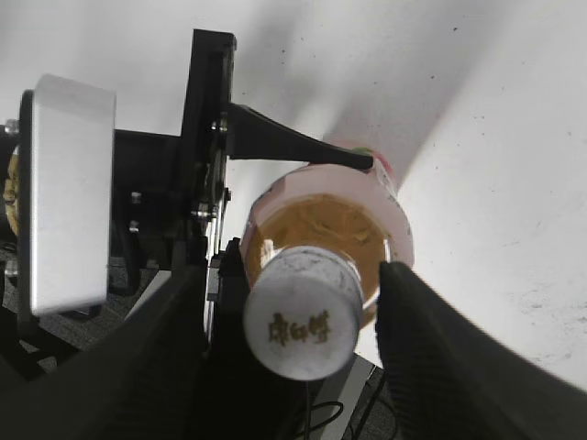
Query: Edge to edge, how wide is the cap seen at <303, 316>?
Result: 3 centimetres or so.
